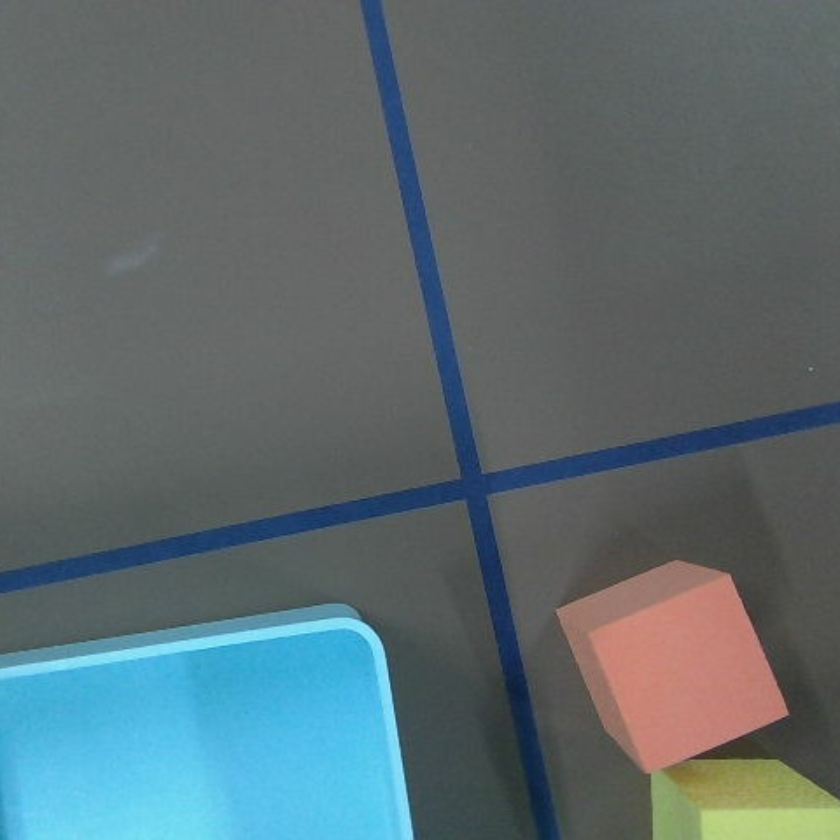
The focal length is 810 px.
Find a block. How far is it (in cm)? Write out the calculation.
Pixel: (664, 643)
Edges: (636, 575), (708, 748)
Size in the image = √((708 - 636)² + (748 - 575)²) = 187 px
Real size ≈ 7.9 cm
Distance = focal length · real size / size in the image = 810 · 7.9 / 187 = 34.2 cm
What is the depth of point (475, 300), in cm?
39.9
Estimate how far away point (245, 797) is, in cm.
38.6
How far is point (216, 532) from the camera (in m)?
0.396
